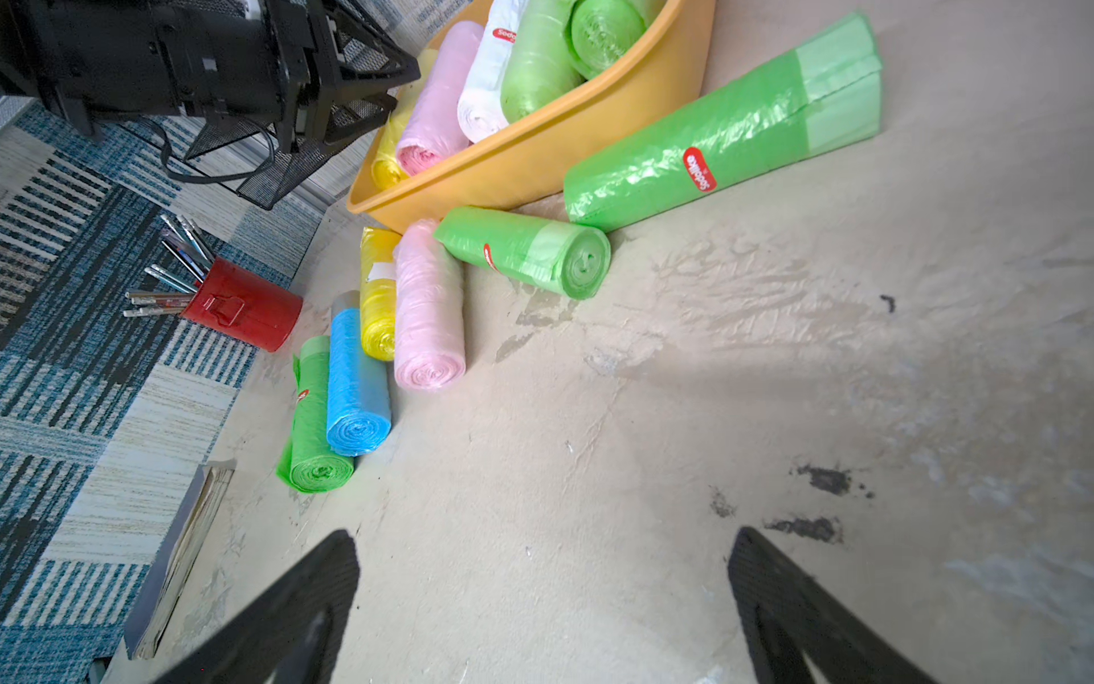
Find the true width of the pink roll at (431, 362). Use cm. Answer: About 5.0 cm, judging by the image.
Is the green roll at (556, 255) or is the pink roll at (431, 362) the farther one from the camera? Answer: My answer is the pink roll.
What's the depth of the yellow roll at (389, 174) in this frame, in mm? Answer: Close to 333 mm.
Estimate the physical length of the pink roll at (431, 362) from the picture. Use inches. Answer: 5.6 in.
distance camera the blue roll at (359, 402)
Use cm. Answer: 30.0 cm or so.
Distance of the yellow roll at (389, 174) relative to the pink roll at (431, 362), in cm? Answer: About 17.0 cm apart.
